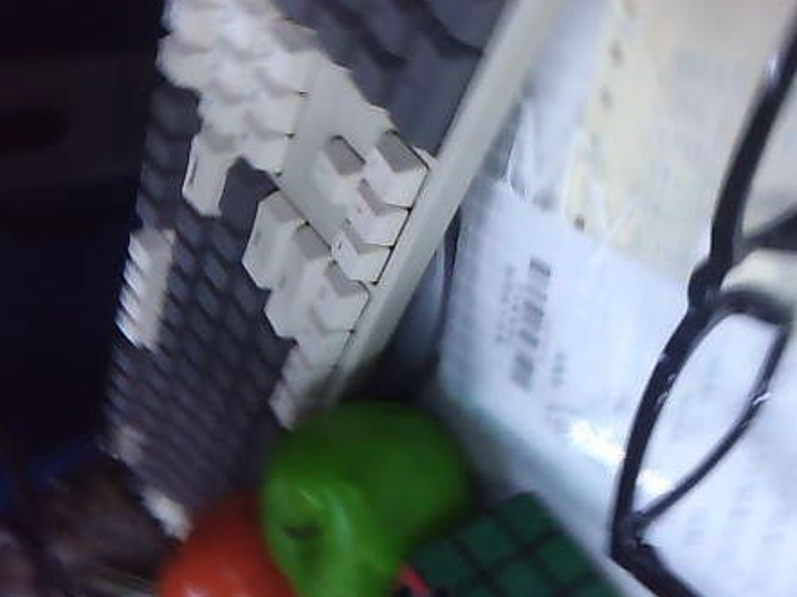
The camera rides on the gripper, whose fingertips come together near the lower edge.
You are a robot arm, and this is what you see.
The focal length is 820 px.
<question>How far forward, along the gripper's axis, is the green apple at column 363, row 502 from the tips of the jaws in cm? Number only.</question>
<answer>14</answer>
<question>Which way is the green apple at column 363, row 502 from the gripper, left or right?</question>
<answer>left</answer>
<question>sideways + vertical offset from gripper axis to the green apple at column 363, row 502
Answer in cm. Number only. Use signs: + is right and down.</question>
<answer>(-4, 13)</answer>
